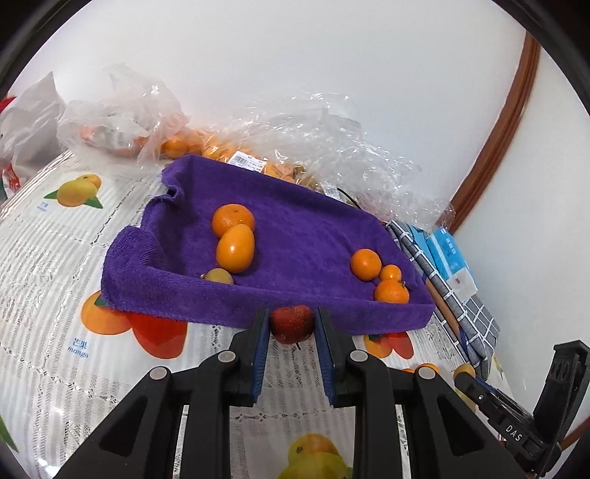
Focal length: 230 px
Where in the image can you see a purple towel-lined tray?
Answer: (301, 261)
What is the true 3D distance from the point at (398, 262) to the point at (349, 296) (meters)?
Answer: ~0.128 meters.
